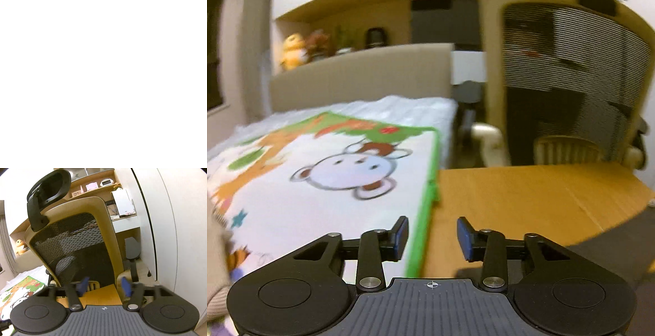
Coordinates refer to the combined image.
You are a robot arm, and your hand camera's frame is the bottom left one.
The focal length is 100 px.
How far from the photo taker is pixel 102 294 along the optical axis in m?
0.38

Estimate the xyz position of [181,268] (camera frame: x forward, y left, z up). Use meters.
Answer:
(0.473, -0.496, -0.087)

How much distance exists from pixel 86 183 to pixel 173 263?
1757 mm

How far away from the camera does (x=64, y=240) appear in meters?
0.35

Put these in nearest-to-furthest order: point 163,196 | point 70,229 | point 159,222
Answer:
point 70,229 → point 163,196 → point 159,222

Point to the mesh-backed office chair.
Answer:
(82, 245)

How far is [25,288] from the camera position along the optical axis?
23.43 inches

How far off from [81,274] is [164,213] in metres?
0.63

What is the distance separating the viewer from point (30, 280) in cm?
75.7

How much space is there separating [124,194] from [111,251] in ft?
3.64

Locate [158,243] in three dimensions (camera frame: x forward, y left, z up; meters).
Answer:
(0.758, -0.476, 0.108)

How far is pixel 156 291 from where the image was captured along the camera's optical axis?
71mm

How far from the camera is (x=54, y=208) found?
9.79 inches

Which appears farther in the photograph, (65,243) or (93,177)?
(93,177)

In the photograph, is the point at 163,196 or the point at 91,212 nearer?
the point at 91,212

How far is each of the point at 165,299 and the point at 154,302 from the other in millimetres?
10

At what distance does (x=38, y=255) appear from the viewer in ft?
1.43

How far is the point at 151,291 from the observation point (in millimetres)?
78
